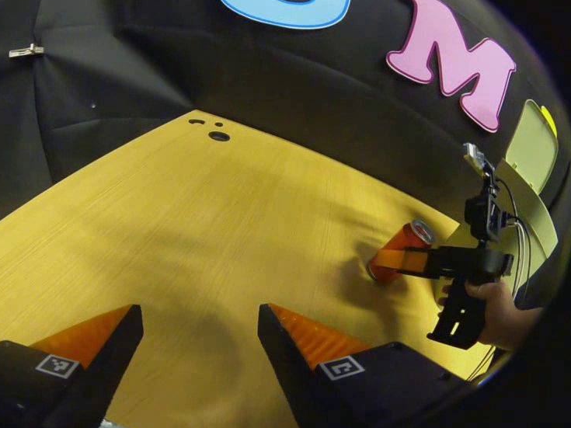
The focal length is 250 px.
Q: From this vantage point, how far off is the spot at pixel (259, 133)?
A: around 68.1 centimeters
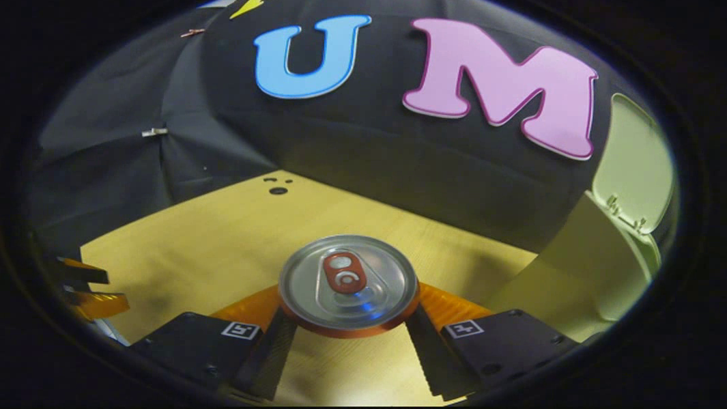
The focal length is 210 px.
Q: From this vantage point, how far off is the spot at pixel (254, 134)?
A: around 56.0 centimeters
